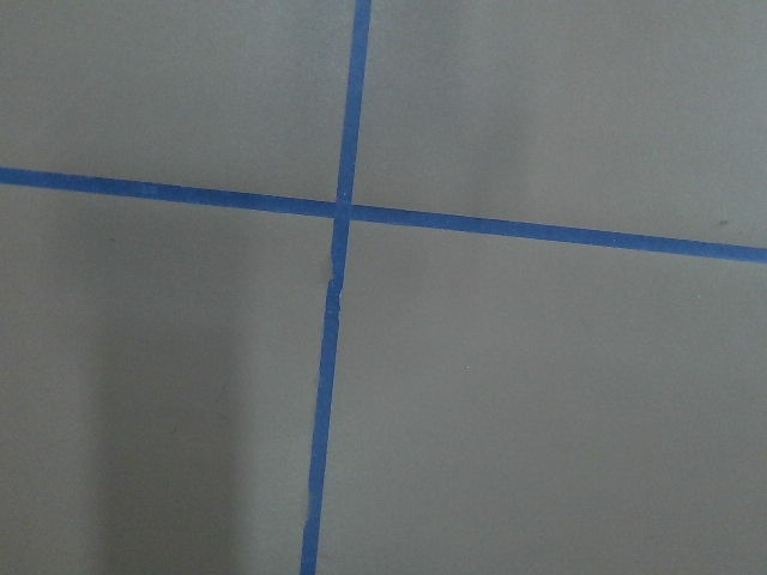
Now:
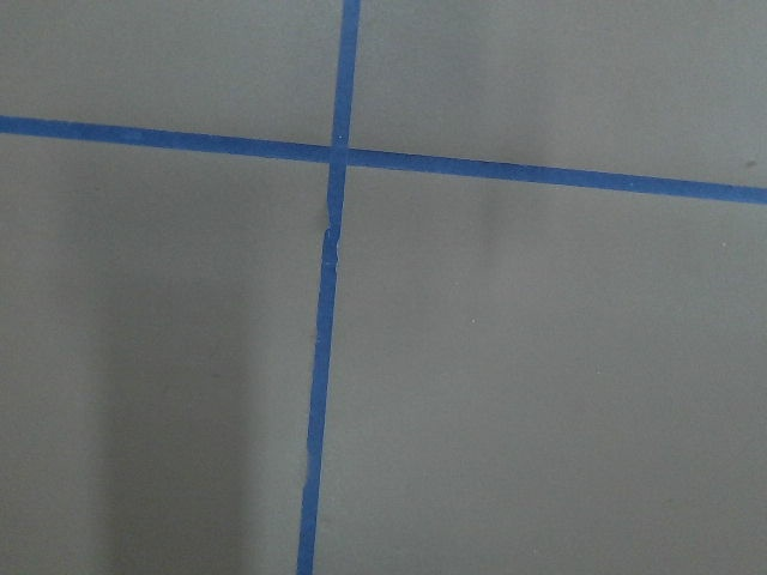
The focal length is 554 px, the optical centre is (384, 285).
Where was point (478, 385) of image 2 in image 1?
[471, 427]
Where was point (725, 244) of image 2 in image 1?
[700, 296]
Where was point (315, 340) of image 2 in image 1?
[318, 385]
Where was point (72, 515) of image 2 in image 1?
[79, 554]
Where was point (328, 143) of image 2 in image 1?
[333, 199]
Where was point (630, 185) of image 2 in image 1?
[613, 241]
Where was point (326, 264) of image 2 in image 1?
[329, 312]
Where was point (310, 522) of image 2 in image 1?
[310, 560]
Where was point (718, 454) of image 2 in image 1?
[695, 493]
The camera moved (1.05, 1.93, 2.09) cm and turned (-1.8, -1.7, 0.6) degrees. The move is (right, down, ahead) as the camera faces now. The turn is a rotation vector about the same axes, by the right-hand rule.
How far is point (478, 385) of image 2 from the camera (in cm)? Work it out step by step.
In image 1: (471, 427)
Lens distortion: small
With the camera's turn undone = (471, 427) rotated by (1.8, 1.7, -0.6) degrees = (489, 408)
Shift in y = 408 - 385 = 23 px
Pixels from centre = 408 - 285 = 123 px
Depth = (focal length * move down - pixels from centre * move ahead) / shift = (554 * 1.93 - 123 * 2.09) / 23 = (1069.22 - 257.07) / 23 = 812.15 / 23 = 35.3 cm
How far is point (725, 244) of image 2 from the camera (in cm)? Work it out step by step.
In image 1: (700, 296)
Lens distortion: small
With the camera's turn undone = (700, 296) rotated by (1.8, 1.7, -0.6) degrees = (722, 275)
Shift in y = 275 - 244 = 31 px
Pixels from centre = 275 - 285 = -10 px
Depth = (focal length * move down - pixels from centre * move ahead) / shift = (554 * 1.93 - (-10) * 2.09) / 31 = (1069.22 - (-20.9)) / 31 = 1090.12 / 31 = 35.2 cm
